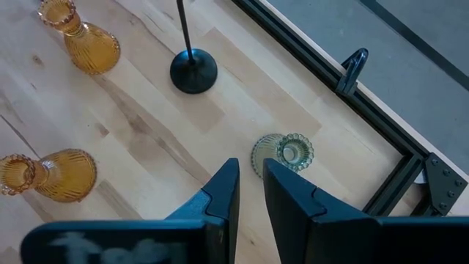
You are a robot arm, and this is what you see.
| the black frame rail at pixel (447, 184) L/R of the gripper | Right |
| hand lateral shift for the amber ribbed holder at pixel (59, 175) | Left by 20.8 cm |
| the dark round holder at pixel (193, 75) offset above or below gripper aim (wrist camera) | Up by 1.1 cm |
| the amber ribbed holder at pixel (59, 175) forward distance from tips along the gripper's pointing direction | 13.6 cm |
| Gripper-view vertical move to the amber ribbed holder at pixel (59, 175) | Down |
| left or right from the fingertips to the dark round holder at pixel (193, 75) | Left |
| the pale greenish holder at pixel (289, 149) ahead of fingertips along the tool axis | 13.4 cm |
